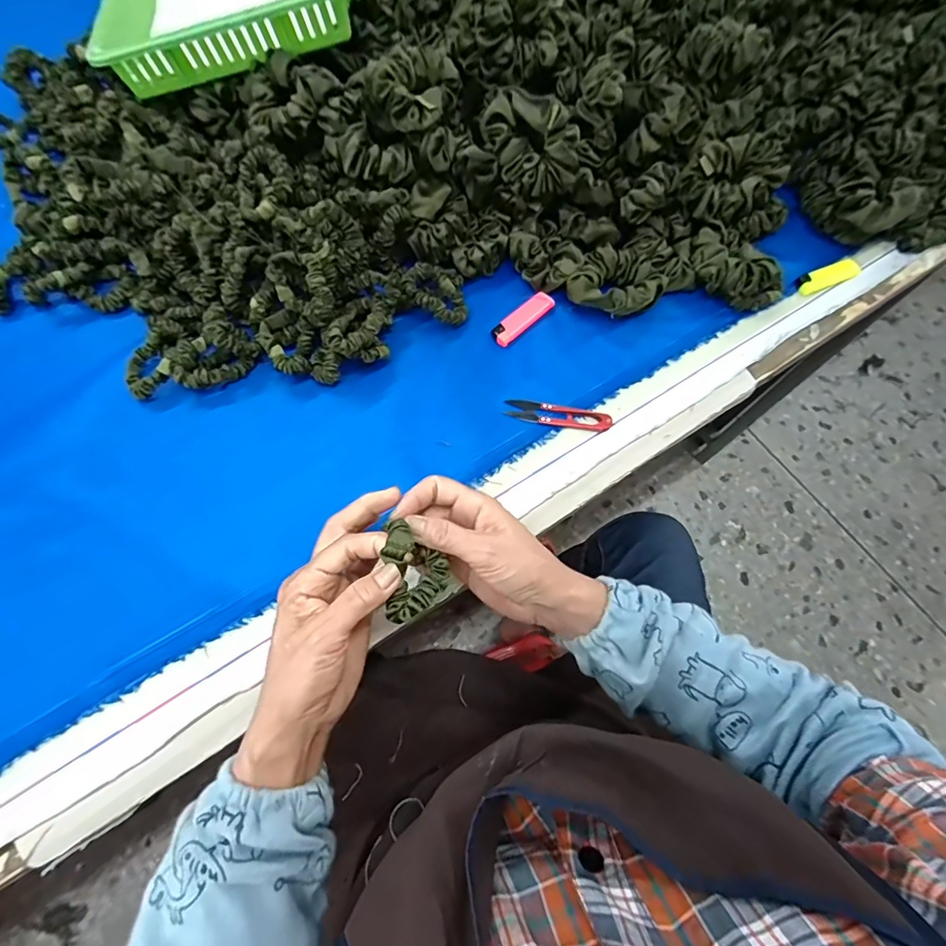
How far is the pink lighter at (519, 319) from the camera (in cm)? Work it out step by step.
Edge pixels: (495, 341), (550, 296)
Physical span ≈ 7.5 cm
Apparent span = √((550 − 495)² + (341 − 296)²) = 71 px
Focal length ≈ 470 px
Distance from the camera = focal length × physical span / apparent span = 470 × 7.5 / 71 = 49.6 cm
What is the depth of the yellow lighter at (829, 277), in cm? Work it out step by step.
Edge pixels: (797, 290), (859, 265)
Physical span ≈ 7.6 cm
Apparent span = √((859 − 797)² + (290 − 265)²) = 67 px
Distance from the camera = focal length × physical span / apparent span = 470 × 7.6 / 67 = 53.3 cm
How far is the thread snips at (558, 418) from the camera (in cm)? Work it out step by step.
Edge pixels: (508, 409), (612, 425)
Physical span ≈ 9.9 cm
Apparent span = √((612 − 508)² + (425 − 409)²) = 105 px
Distance from the camera = focal length × physical span / apparent span = 470 × 9.9 / 105 = 44.3 cm
